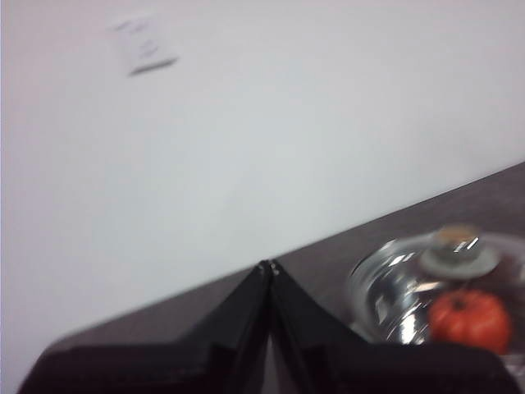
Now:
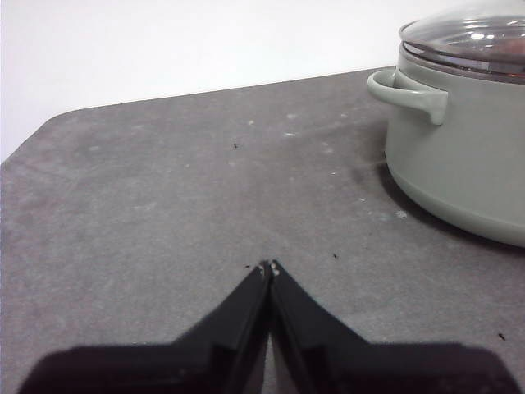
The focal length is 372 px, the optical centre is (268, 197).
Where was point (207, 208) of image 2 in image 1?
out of view
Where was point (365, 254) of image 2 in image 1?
out of view
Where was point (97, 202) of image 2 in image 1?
out of view
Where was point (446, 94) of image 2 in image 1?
hidden
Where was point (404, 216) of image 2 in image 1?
out of view
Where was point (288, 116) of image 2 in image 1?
hidden
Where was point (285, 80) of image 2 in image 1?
[255, 263]
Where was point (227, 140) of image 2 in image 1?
hidden
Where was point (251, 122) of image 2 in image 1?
hidden
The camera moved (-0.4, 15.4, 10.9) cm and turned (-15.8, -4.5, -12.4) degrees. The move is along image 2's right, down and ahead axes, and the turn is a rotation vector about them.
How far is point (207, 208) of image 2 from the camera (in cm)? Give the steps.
Same point in image 1: out of view, so can't triangulate
Depth by eye ≈ 38.8 cm
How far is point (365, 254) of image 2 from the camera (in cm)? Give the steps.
Same point in image 1: out of view, so can't triangulate
Depth by eye ≈ 30.8 cm
